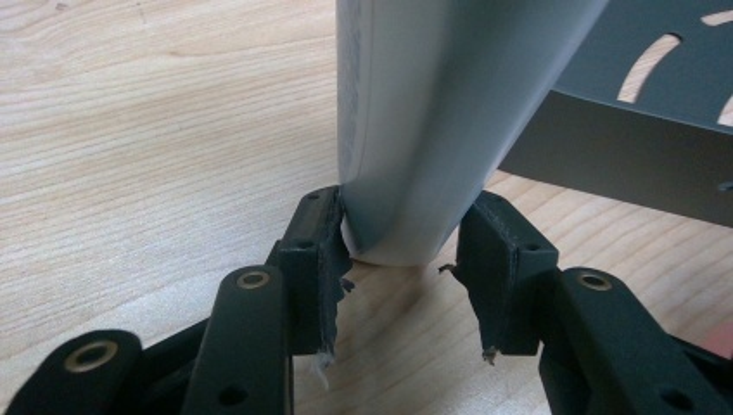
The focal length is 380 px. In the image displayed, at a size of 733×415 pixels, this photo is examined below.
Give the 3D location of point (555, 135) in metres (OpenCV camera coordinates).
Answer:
(0.060, -0.023, 0.118)

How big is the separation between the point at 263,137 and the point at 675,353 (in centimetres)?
12.8

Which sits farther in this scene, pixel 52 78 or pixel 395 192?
pixel 52 78

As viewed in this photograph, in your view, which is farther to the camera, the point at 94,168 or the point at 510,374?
the point at 94,168

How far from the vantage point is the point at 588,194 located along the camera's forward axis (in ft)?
0.45

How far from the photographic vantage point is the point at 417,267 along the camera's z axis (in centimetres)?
12.0

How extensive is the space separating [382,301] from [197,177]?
7.6 centimetres

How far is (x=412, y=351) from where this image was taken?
10.9 centimetres

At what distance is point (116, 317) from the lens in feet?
0.35

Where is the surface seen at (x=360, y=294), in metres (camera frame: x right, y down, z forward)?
(-0.002, 0.027, 0.116)

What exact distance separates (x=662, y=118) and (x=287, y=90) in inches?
4.94

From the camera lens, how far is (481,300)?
0.09 metres

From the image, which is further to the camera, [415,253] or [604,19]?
[604,19]

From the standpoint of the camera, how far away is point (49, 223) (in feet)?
0.39

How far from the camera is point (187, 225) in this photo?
12.2 cm

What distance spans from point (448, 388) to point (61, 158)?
0.15m

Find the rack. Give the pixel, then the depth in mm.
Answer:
[640,146], 113 mm

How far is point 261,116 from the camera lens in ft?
0.47
